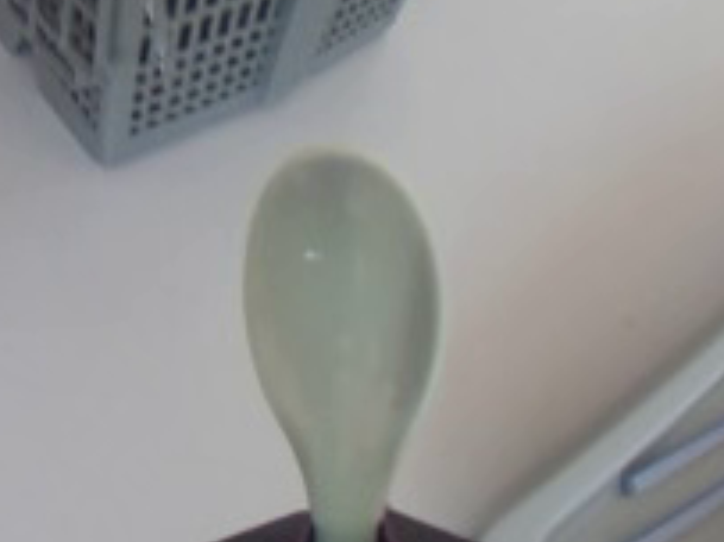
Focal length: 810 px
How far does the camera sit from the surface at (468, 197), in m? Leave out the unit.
0.301
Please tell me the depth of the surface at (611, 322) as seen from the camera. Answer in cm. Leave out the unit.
29.3
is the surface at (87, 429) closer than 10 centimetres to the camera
Nope.
